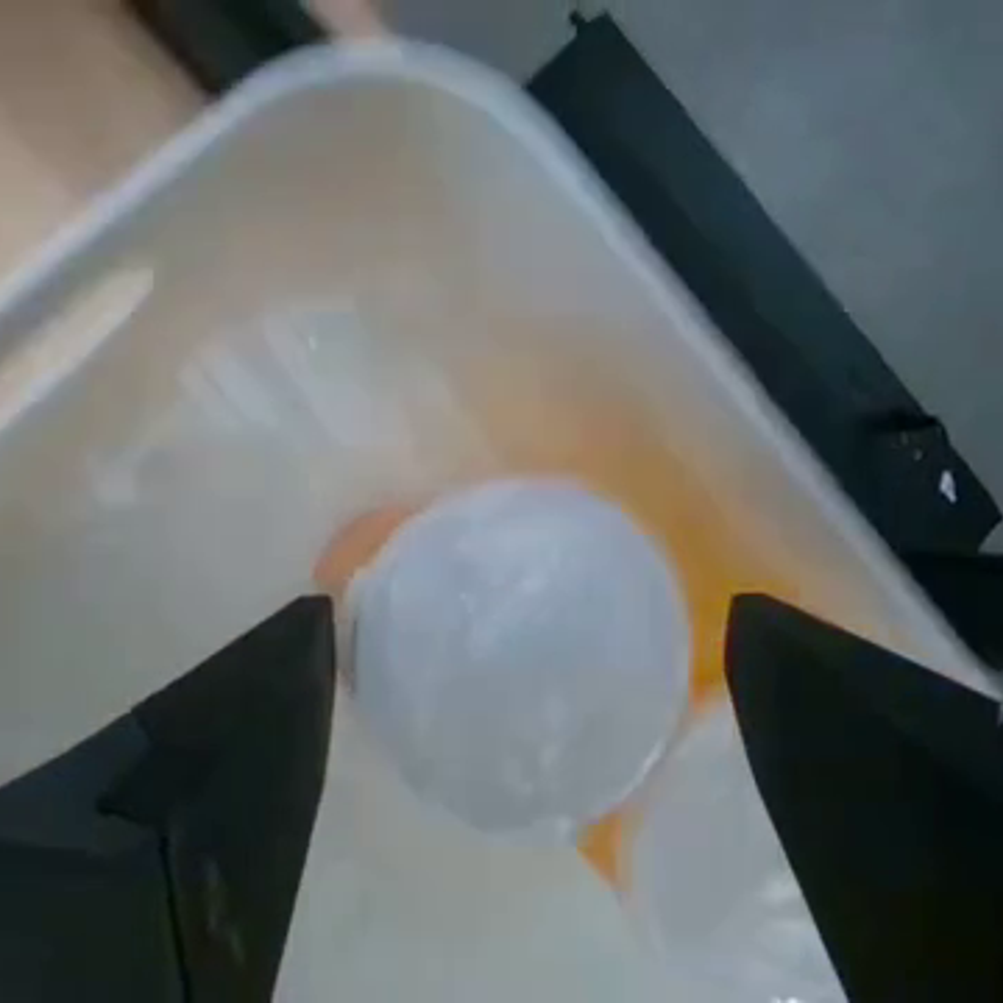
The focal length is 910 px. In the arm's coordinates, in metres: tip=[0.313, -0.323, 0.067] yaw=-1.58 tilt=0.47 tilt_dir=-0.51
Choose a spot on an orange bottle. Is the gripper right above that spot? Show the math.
Orange bottle: at (522, 653)
Spot straight below the gripper: (528, 658)
Error right in the picture: about -0.004 m
Error up in the picture: about 0.002 m
Picture right, in the arm's axes = (cos(yaw), sin(yaw)) = (cos(-1.58), sin(-1.58)) = (-0.009, -1.000)
Picture up, in the arm's axes = (-sin(yaw), cos(yaw)) = (1.000, -0.009)
Move = error right * picture right + error up * picture up = -0.004 * (-0.009, -1.000) + 0.002 * (1.000, -0.009) = (0.002, 0.004) m
Target = tip + move = (0.313, -0.323) + (0.002, 0.004) = (0.315, -0.319) m
Distance to move = sqrt(0.002^2 + 0.004^2) = 0.004 m
Lined up (within 0.02 m)? 0.004 < 0.02, so yes
